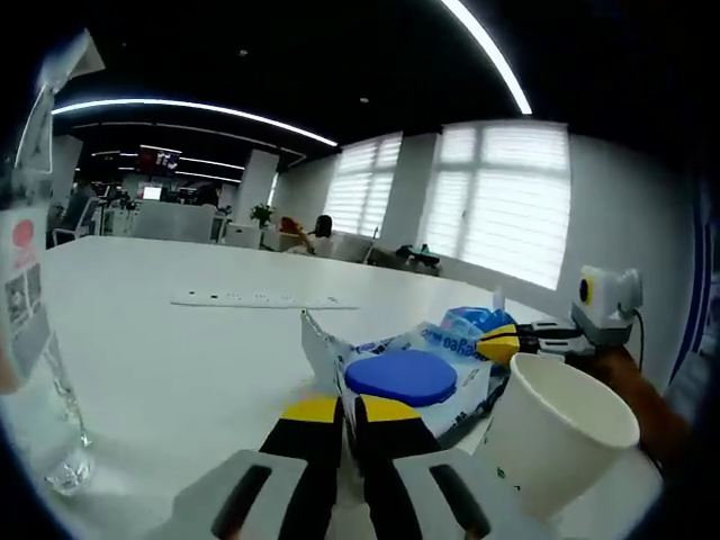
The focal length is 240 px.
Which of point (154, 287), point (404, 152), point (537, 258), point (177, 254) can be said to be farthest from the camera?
point (404, 152)

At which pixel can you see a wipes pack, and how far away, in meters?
(402, 377), 0.158 meters

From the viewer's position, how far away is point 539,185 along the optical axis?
5.596ft

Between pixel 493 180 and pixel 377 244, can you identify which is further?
pixel 377 244

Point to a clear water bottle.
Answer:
[23, 304]

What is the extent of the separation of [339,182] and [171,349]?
4.745 metres

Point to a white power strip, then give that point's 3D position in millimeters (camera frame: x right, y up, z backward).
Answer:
(264, 299), at (-134, -24, -330)

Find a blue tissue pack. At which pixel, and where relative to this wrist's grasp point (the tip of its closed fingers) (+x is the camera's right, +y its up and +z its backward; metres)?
(478,321), offset (0.169, -0.001, -0.168)

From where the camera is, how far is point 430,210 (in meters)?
2.816

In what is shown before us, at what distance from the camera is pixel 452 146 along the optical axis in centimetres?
254.7

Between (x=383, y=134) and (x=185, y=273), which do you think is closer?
(x=185, y=273)

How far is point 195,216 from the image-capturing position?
44.86 inches

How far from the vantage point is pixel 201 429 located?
3.67 inches

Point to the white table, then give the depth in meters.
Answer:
(169, 349), 0.148 meters

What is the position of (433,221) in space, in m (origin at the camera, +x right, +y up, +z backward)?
(0.949, 0.769, -2.772)

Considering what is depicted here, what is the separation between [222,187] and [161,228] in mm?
4625

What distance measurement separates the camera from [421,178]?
2.895 m

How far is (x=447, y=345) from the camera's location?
9.71 inches

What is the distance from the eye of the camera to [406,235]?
120.05 inches

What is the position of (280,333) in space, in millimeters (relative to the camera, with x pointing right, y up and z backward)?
(-82, -54, -244)

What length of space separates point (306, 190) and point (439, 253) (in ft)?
12.145

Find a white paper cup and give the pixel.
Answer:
(557,433)

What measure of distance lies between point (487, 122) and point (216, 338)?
3.309m
